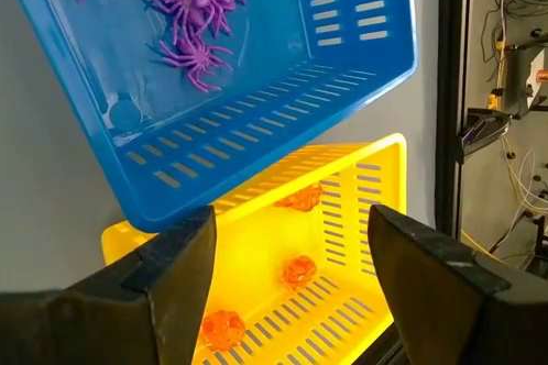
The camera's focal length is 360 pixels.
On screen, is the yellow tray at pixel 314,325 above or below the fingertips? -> below
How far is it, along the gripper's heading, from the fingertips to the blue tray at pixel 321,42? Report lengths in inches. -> 4.4
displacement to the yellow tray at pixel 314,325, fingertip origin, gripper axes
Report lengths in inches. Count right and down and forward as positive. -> 0.8, 4.0, 2.4
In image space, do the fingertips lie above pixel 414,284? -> yes
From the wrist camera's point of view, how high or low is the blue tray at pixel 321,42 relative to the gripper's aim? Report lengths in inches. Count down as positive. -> -2.0
